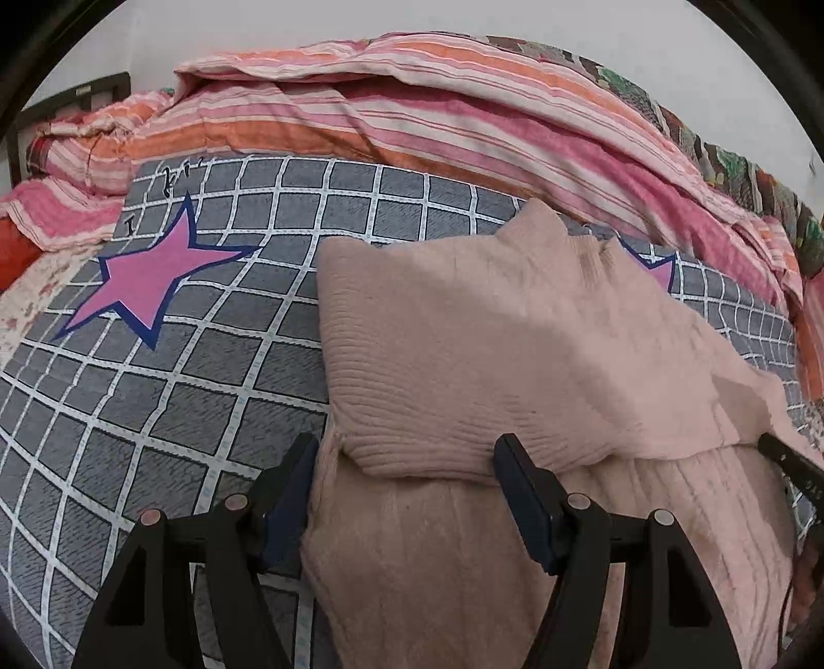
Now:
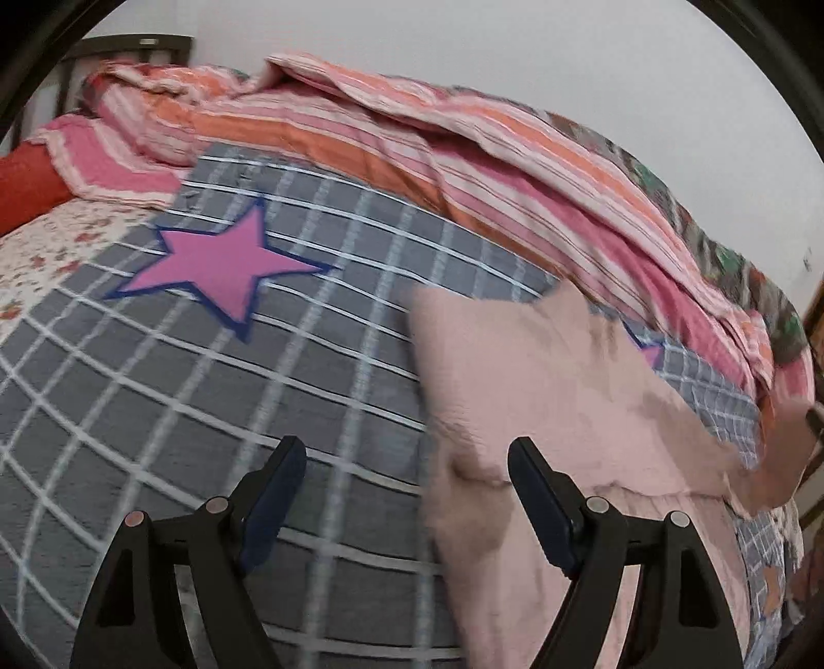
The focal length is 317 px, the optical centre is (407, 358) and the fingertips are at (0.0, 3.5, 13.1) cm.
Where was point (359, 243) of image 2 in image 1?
[286, 215]
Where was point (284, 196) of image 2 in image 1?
[207, 191]
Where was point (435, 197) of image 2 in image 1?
[363, 145]
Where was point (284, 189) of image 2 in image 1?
[206, 184]
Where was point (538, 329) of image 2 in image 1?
[505, 263]
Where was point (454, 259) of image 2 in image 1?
[391, 204]
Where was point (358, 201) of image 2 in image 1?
[278, 173]
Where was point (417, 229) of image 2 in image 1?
[341, 182]
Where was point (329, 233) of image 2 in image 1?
[254, 214]
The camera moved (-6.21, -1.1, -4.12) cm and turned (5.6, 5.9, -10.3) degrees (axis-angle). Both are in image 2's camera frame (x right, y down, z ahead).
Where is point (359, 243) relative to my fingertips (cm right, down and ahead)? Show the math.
In image 1: (286, 215)
Lens distortion: too large to triangulate
Estimated depth ≈ 27.2 cm
Right of the camera ≈ -4.4 cm
Down from the camera ≈ -10.4 cm
From the fingertips = (right, down, depth) - fingertips = (-4.4, -10.4, 27.2) - (0.0, 3.5, 13.1) = (-4.4, -13.9, 14.1) cm
Between the fingers? no
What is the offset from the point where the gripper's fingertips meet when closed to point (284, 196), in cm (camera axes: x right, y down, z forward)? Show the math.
In image 1: (207, 191)
Lens distortion: too large to triangulate
Estimated depth ≈ 26.3 cm
Right of the camera ≈ -12.1 cm
Down from the camera ≈ -15.8 cm
From the fingertips = (right, down, depth) - fingertips = (-12.1, -15.8, 26.3) - (0.0, 3.5, 13.1) = (-12.1, -19.3, 13.2) cm
Between the fingers? no
